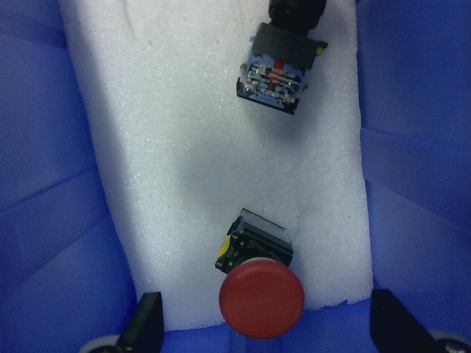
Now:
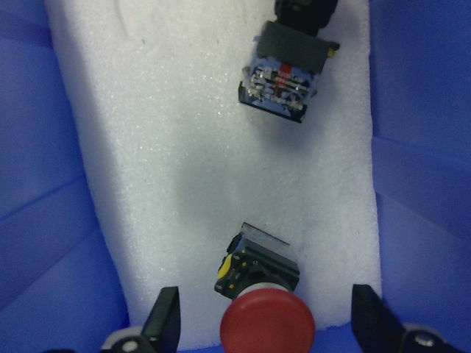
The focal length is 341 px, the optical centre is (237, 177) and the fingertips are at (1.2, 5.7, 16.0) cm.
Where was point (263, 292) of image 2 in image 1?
[257, 264]
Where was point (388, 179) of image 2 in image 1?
[377, 167]
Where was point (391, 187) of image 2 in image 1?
[380, 175]
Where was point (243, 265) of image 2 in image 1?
[241, 244]
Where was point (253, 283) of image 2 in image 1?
[249, 258]
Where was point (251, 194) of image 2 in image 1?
[249, 182]
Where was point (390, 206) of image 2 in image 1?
[379, 192]
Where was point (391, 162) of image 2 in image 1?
[378, 150]
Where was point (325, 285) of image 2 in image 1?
[319, 267]
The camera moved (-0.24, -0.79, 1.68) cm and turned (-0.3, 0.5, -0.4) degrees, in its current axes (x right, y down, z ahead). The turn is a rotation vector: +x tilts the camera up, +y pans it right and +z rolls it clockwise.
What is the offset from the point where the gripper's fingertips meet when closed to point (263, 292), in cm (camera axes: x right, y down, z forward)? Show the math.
In image 1: (257, 264)
Lens distortion: small
Without the rotation = (257, 264) rotated by (0.3, -0.5, 0.4) degrees = (253, 262)
Disparity in y = 262 − 292 = -30 px
Pixels from centre = 262 − 177 = 85 px
Depth = (focal length × move down − pixels from centre × move ahead) / disparity = (341 × (-0.79) − 85 × 1.68) / (-30) = (-269.39 − 142.8) / (-30) = -412.19 / (-30) = 13.7 cm
Right of the camera = (x − centre x) × depth / focal length = (263 − 237) × 13.7 / 341 = 1.0 cm
Down from the camera = (y − centre y) × depth / focal length = (292 − 177) × 13.7 / 341 = 4.6 cm
From the fingertips = (right, down, depth) − fingertips = (1.0, 4.6, 13.7) − (1.2, 5.7, 16.0) = (-0.2, -1.1, -2.3) cm
If I closed now, would that point be between the fingertips? maybe
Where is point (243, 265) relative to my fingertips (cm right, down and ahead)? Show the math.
In image 1: (241, 244)
Lens distortion: small
Without the rotation = (241, 244) rotated by (0.3, -0.5, 0.4) degrees = (238, 242)
Disparity in y = 242 − 265 = -23 px
Pixels from centre = 242 − 177 = 65 px
Depth = (focal length × move down − pixels from centre × move ahead) / disparity = (341 × (-0.79) − 65 × 1.68) / (-23) = (-269.39 − 109.2) / (-23) = -378.59 / (-23) = 16.5 cm
Right of the camera = (x − centre x) × depth / focal length = (243 − 237) × 16.5 / 341 = 0.3 cm
Down from the camera = (y − centre y) × depth / focal length = (265 − 177) × 16.5 / 341 = 4.3 cm
From the fingertips = (right, down, depth) − fingertips = (0.3, 4.3, 16.5) − (1.2, 5.7, 16.0) = (-0.9, -1.4, 0.5) cm
If I closed now, would that point be between the fingertips? maybe
